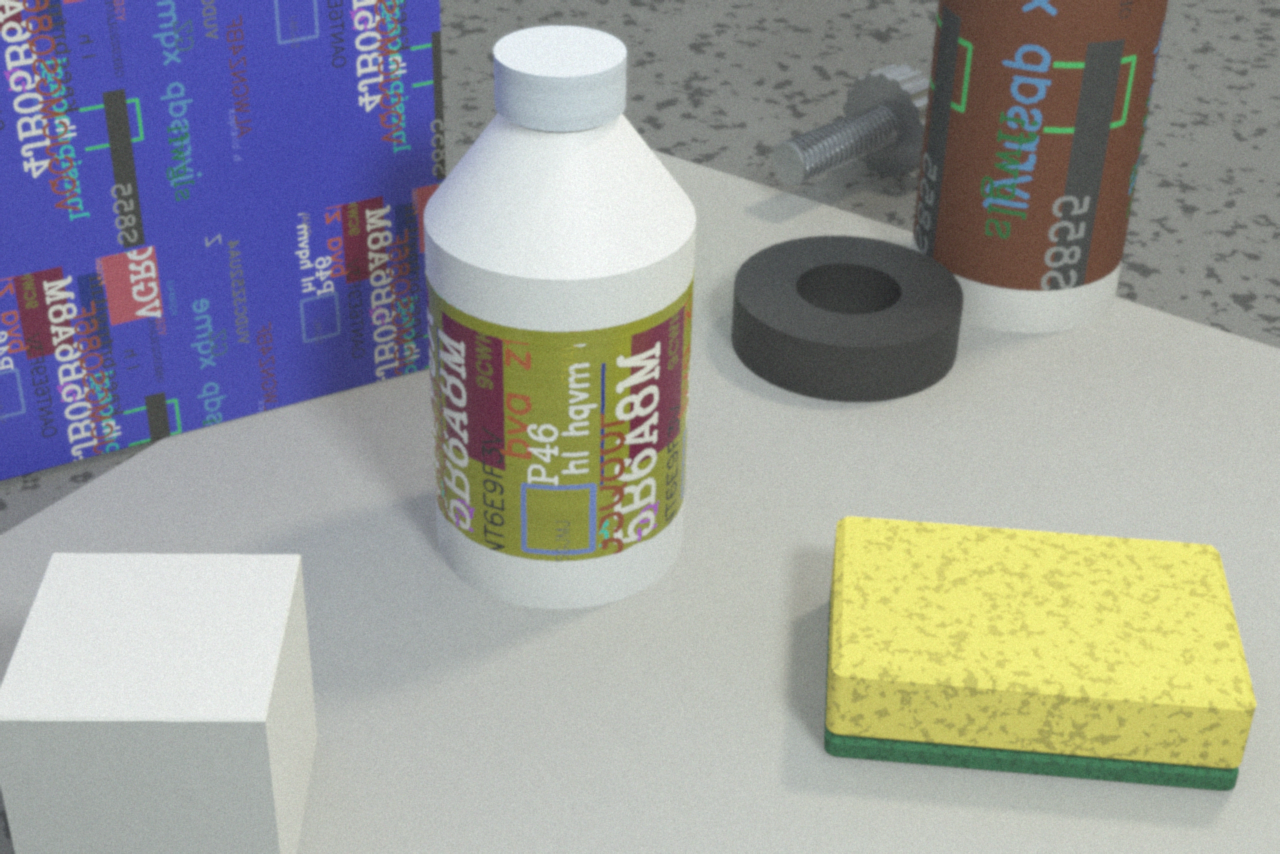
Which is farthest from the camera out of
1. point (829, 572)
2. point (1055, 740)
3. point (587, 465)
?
point (829, 572)

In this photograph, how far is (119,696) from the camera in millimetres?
374

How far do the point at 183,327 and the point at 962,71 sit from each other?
0.779ft

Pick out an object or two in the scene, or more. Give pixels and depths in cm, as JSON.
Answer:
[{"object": "bolt", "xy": [864, 130], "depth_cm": 67.2}]

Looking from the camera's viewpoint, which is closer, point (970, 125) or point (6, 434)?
point (6, 434)

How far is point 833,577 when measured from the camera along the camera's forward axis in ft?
1.529

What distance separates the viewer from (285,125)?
0.514 meters

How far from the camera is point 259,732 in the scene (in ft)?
1.217

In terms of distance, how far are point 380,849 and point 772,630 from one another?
117mm

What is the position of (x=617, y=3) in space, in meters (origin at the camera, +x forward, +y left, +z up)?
(0.837, 0.010, 0.183)

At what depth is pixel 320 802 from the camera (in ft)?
1.395

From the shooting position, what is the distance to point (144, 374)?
530mm

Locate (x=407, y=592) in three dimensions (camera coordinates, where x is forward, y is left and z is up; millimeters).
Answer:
(488, 59, -42)

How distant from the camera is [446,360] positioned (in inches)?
18.11

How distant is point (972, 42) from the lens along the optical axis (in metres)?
0.565

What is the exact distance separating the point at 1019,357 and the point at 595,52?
0.210 metres

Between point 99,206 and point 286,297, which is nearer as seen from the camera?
point 99,206

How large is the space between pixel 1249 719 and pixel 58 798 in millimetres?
251
